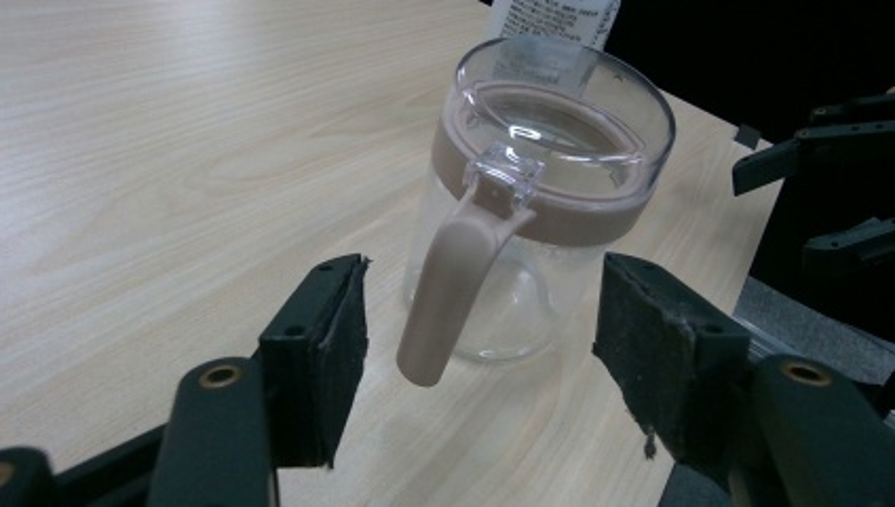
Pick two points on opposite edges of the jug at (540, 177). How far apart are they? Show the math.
Real span ≈ 13.2 cm
Endpoints: (479, 359), (584, 47)
Span in the image = √((584 − 479)² + (359 − 47)²) = 329 px
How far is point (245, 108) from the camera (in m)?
0.294
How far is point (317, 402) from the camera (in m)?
0.071
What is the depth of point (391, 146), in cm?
30.1
